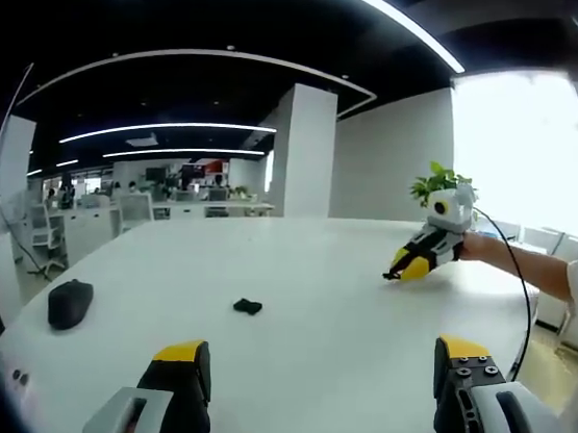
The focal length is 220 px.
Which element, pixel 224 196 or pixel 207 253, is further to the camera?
pixel 224 196

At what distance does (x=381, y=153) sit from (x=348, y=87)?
4.209ft

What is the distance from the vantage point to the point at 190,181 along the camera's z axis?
17.503 feet

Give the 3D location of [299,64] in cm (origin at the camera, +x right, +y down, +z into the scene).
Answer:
(7.0, -211.7, 251.7)

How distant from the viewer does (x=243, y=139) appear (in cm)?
569.7

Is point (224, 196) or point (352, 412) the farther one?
point (224, 196)

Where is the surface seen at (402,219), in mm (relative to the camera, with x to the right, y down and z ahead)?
(1593, 10, 2825)

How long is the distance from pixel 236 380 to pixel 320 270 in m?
0.286

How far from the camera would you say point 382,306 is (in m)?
0.255

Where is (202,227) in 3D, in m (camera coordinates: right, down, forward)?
(-0.338, 0.036, 0.815)

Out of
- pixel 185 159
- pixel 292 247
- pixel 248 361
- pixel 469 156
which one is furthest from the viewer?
pixel 185 159

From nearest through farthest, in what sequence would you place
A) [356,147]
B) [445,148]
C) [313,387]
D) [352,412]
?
[352,412] → [313,387] → [445,148] → [356,147]

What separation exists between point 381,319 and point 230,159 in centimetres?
596.2

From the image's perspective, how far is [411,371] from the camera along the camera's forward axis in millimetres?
130

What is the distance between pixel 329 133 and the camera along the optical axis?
3696mm

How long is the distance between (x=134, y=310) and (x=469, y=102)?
10.309 feet

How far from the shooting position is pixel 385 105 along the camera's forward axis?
308.0 centimetres

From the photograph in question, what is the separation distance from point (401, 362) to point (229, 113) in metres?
5.232

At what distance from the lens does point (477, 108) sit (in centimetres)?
162.6

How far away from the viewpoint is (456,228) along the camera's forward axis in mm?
306

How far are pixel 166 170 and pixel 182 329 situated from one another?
599.6 cm

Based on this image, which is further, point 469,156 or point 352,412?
point 469,156

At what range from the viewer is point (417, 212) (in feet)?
8.470
